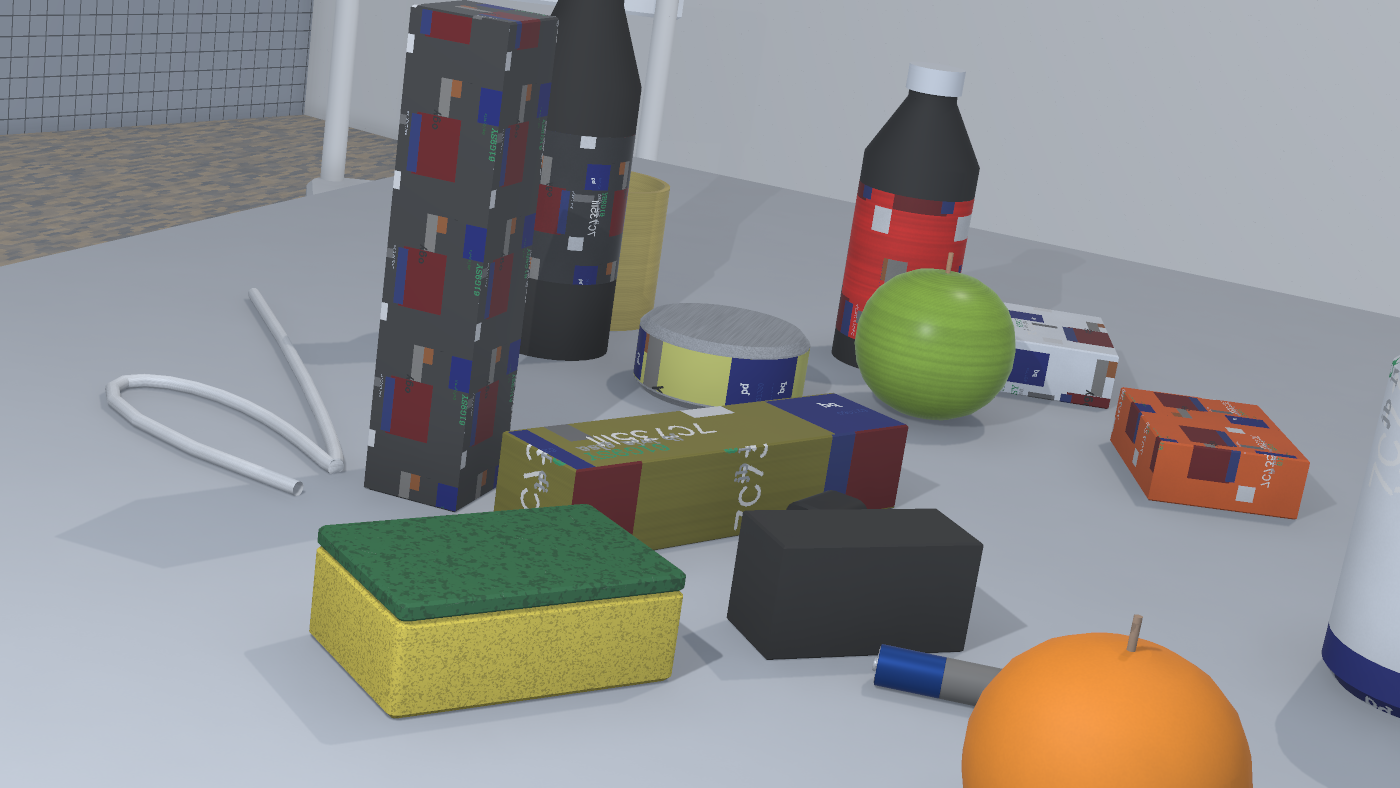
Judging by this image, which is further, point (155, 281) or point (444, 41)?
point (155, 281)

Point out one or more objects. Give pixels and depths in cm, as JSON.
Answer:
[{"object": "sponge", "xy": [493, 607], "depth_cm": 62.3}, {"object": "can", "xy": [718, 356], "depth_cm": 96.0}]

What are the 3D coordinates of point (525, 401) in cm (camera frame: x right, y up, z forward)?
(-8.2, -0.4, 94.9)

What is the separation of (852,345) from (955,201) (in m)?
0.095

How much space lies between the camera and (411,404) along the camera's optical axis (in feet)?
2.594

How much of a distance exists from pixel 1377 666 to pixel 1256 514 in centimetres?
21.7

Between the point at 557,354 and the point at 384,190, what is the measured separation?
384mm

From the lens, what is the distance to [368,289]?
1.105m

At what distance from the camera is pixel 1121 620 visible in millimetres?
785

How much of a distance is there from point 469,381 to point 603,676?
16.7cm

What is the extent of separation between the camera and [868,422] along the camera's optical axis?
85.8 cm

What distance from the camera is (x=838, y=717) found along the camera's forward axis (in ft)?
2.179

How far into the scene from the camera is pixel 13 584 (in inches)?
26.52

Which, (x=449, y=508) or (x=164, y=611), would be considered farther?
(x=449, y=508)

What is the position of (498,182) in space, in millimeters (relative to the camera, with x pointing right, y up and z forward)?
(-76, 80, 763)

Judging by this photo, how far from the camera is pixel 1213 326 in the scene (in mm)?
1315

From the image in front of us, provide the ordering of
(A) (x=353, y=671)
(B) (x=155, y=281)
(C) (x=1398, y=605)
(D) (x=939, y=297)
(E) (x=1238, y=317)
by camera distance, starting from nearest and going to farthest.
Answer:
(A) (x=353, y=671)
(C) (x=1398, y=605)
(D) (x=939, y=297)
(B) (x=155, y=281)
(E) (x=1238, y=317)

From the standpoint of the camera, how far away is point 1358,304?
3.970 metres
